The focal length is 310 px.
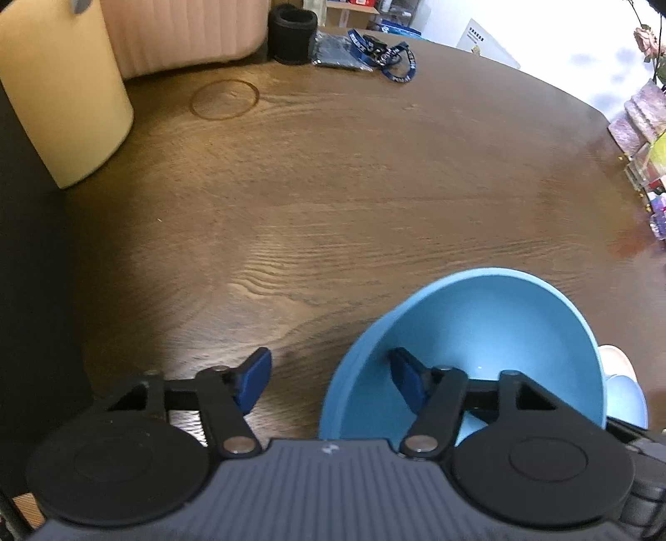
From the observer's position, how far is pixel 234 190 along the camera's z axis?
25.0 centimetres

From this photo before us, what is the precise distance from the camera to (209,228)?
0.235 meters

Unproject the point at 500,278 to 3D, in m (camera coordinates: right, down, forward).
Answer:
(0.083, 0.000, 0.137)

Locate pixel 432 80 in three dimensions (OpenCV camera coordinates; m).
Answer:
(0.148, -0.290, 0.371)

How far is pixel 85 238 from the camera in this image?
210 millimetres

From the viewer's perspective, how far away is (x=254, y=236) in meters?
0.240

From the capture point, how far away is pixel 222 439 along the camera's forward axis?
6.3cm

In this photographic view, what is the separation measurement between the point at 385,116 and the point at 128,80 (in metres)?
0.338

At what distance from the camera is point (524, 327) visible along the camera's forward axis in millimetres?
152

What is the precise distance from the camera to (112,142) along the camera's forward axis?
0.231 m

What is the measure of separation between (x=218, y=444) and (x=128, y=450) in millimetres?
22

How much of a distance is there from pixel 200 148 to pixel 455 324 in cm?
26.3

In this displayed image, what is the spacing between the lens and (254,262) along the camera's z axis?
0.232 meters

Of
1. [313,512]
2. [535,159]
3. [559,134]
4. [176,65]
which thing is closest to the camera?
[313,512]

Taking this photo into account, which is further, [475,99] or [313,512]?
[475,99]

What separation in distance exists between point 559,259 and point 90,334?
478mm

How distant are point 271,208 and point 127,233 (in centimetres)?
12.7

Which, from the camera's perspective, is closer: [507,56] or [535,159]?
[535,159]

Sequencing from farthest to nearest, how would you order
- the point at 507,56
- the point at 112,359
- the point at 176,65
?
1. the point at 507,56
2. the point at 176,65
3. the point at 112,359

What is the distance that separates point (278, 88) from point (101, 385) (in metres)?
0.345

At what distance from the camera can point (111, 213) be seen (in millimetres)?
222

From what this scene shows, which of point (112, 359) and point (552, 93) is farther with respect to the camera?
point (552, 93)

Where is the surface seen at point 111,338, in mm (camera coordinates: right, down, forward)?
(-167, 45, 190)
